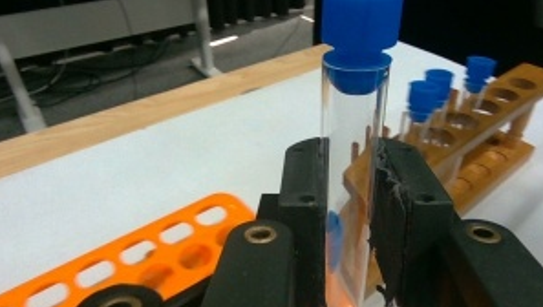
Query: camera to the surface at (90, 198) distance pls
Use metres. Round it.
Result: about 0.33 metres
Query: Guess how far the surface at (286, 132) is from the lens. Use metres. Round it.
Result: about 0.40 metres
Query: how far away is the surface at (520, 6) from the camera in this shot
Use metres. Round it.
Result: about 0.89 metres
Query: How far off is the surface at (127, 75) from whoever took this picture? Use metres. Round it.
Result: about 1.92 metres
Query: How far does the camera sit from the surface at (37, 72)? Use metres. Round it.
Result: about 1.93 metres
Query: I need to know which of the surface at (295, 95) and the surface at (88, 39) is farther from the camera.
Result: the surface at (88, 39)
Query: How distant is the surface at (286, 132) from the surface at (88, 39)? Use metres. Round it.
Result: about 1.46 metres
